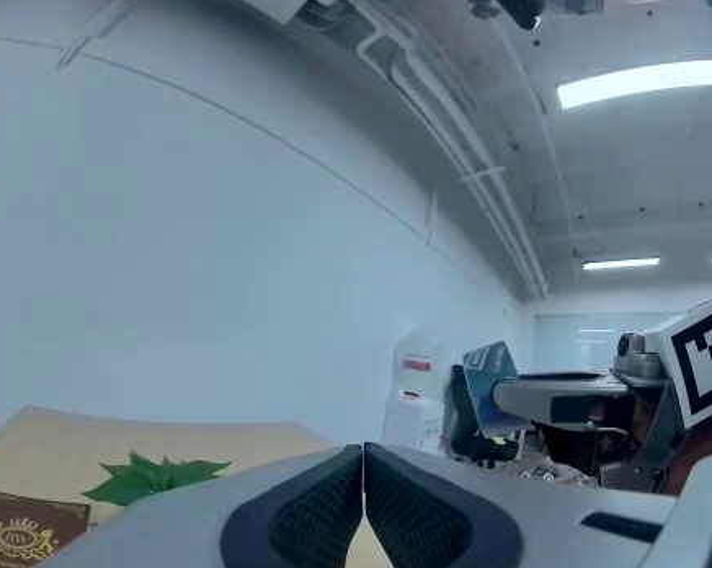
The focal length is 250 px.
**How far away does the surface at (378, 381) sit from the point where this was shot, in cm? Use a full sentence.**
From where the picture was taken, the surface at (378, 381) is about 152.9 cm away.

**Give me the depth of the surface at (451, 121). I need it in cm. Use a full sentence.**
The distance from the camera to the surface at (451, 121) is 172.0 cm.

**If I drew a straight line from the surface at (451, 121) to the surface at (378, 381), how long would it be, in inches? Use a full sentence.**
The segment joining the surface at (451, 121) and the surface at (378, 381) has a length of 78.9 in.

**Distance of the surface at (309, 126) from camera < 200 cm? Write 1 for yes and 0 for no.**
1

